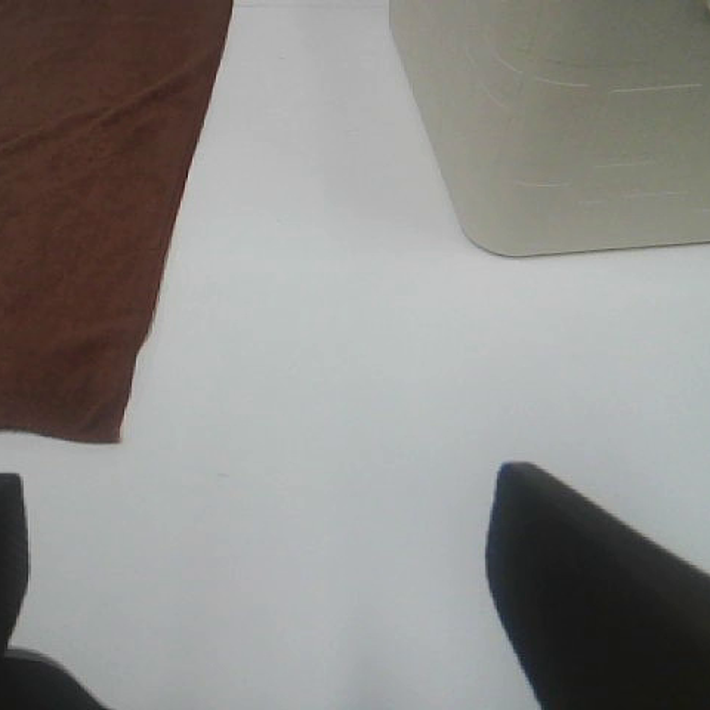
The horizontal and vertical correction to target the beige bin @ (564, 119) is 15.9 cm to the right and 3.8 cm up.
Along where the gripper points, the separation between its tips and the beige bin @ (564, 119) is 27.6 cm.
